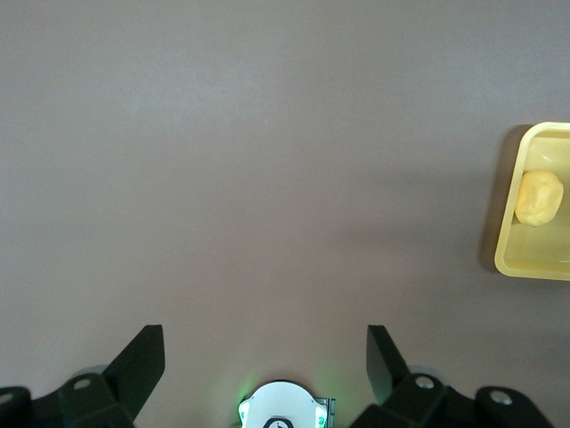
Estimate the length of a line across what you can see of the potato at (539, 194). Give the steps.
Physical size ≈ 9.1 cm
Edge pixels: (532, 226), (546, 170)
Size in the image = √((546 − 532)² + (226 − 170)²) = 58 px
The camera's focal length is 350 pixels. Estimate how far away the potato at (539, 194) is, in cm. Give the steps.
Depth = focal length × physical size ÷ size in the image = 350 × 9.1 ÷ 58 = 54.9 cm
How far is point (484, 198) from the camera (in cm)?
59.7
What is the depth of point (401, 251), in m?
0.630
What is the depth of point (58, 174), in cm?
64.7
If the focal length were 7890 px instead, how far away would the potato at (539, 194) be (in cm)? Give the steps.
Depth = focal length × physical size ÷ size in the image = 7890 × 9.1 ÷ 58 = 1237.9 cm
